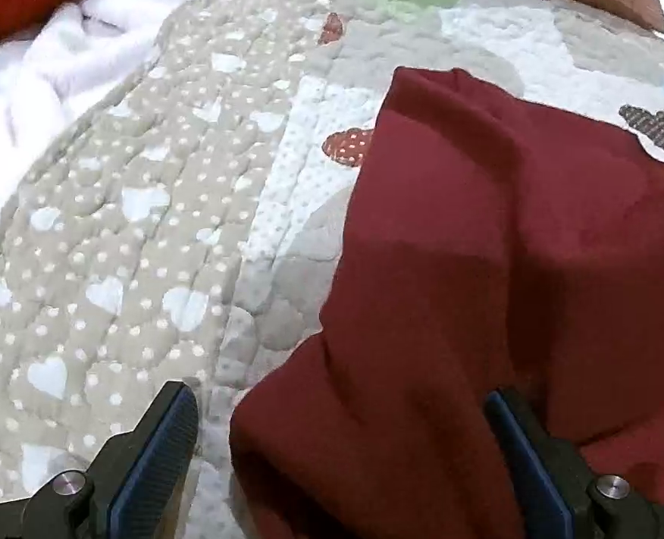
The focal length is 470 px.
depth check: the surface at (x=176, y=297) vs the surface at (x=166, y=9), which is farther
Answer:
The surface at (x=166, y=9)
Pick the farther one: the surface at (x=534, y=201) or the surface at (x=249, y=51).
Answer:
The surface at (x=249, y=51)
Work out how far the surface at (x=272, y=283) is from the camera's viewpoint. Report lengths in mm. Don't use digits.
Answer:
One hundred forty-three millimetres
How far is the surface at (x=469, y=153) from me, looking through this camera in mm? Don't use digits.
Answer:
One hundred forty-seven millimetres
